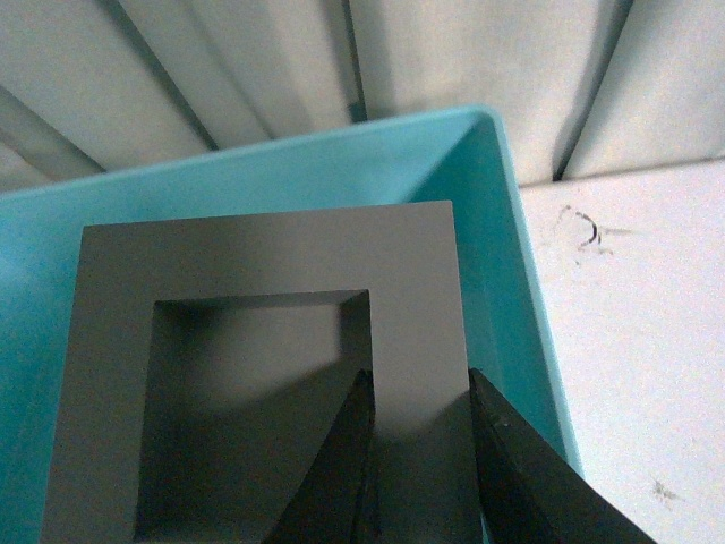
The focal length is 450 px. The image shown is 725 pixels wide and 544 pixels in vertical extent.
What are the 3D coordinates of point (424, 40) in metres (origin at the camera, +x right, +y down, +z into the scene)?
(0.025, -0.098, 0.185)

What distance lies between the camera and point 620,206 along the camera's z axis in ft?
0.90

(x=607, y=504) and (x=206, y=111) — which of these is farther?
(x=206, y=111)

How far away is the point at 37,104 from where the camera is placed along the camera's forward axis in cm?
20.0

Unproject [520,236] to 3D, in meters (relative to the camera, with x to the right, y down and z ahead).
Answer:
(0.058, -0.015, 0.166)

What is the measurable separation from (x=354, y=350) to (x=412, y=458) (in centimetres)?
2.9

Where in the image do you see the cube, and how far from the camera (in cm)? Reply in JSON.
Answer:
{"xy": [261, 254], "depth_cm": 9.8}

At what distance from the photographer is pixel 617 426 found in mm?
223

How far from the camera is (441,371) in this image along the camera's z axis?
0.289ft

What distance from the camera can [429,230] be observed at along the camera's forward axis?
0.10 metres

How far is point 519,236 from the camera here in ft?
0.55

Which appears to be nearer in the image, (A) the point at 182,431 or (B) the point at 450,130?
(A) the point at 182,431

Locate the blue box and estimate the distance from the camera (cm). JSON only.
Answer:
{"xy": [284, 170], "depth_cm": 22.2}

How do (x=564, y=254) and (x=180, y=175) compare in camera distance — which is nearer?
(x=180, y=175)

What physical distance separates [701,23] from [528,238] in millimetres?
113

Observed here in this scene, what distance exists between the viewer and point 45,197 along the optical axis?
9.51 inches

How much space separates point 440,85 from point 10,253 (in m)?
0.28

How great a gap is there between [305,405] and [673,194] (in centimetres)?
27.3

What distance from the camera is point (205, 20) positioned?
171 millimetres
